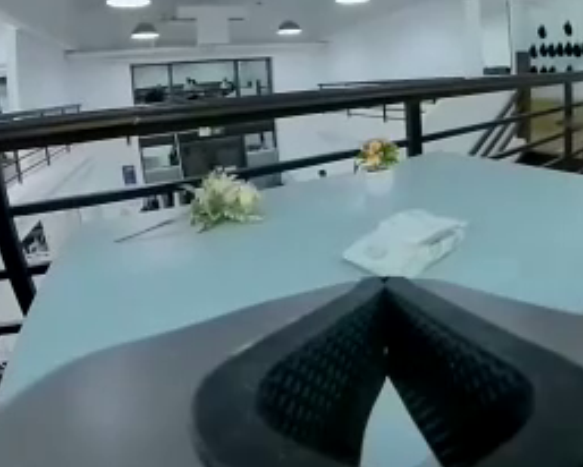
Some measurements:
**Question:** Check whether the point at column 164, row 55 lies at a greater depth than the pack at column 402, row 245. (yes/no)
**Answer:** yes

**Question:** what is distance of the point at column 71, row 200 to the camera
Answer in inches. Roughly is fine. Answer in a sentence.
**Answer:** Along the camera's viewing axis, the point at column 71, row 200 is 37 in out.

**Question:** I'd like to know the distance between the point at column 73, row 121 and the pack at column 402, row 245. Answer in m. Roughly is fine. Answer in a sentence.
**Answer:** The point at column 73, row 121 and the pack at column 402, row 245 sit about 0.87 m from each other.

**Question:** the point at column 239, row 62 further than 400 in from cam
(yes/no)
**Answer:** no

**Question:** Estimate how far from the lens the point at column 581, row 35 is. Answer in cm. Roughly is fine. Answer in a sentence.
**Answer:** The z-distance from the camera to the point at column 581, row 35 is 335 cm.

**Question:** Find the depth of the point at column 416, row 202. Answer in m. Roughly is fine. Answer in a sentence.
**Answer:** The camera sees the point at column 416, row 202 at a depth of 0.75 m.

